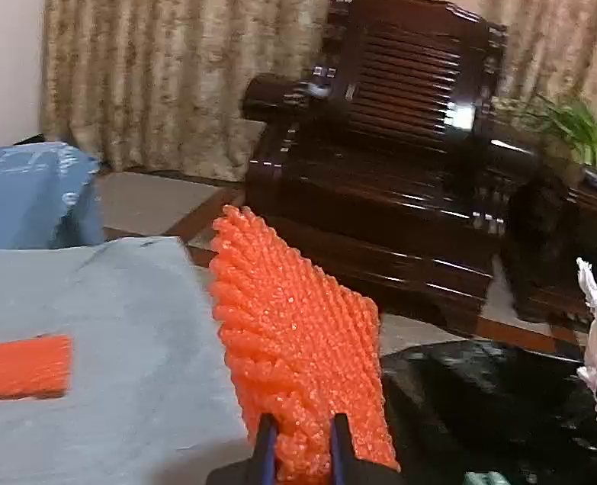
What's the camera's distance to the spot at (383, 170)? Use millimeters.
Roughly 1577 mm from the viewpoint.
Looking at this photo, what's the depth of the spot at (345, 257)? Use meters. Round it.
Close to 1.36 m.
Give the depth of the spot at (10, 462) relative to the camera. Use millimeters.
Somewhere near 265 mm.
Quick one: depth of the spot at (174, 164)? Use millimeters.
Roughly 2331 mm.
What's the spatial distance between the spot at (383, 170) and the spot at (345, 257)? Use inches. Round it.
Straight line: 16 in.
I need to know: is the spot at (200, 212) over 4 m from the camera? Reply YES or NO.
NO
